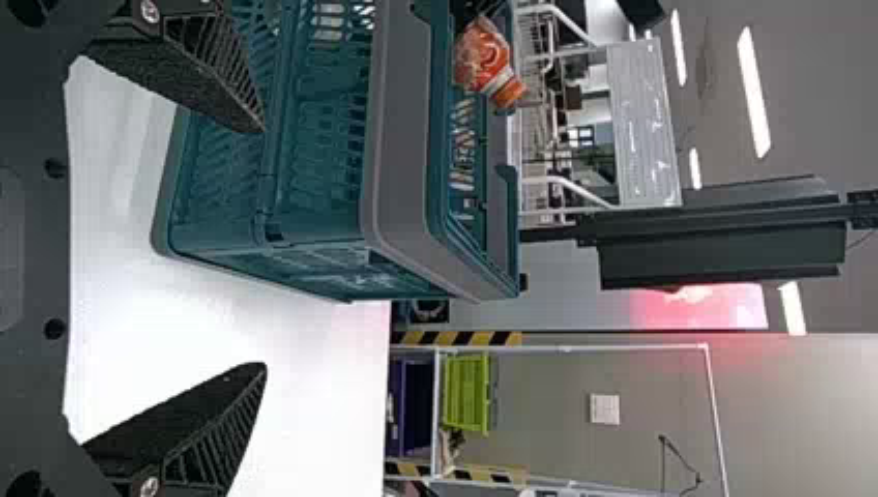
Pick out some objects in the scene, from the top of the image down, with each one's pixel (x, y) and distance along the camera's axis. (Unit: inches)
orange snack package: [483, 54], 17.2 in
purple plastic crate: [411, 384], 80.3 in
lime green plastic crate: [466, 406], 75.2 in

